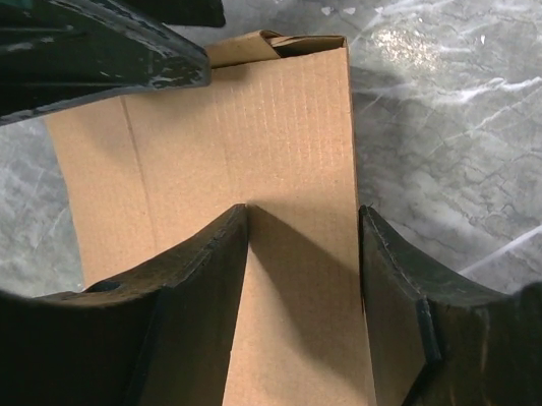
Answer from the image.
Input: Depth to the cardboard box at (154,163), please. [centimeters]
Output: Measured from the camera, the cardboard box at (154,163) is 15.8 centimetres away.
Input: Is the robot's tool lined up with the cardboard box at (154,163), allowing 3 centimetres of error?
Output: No.
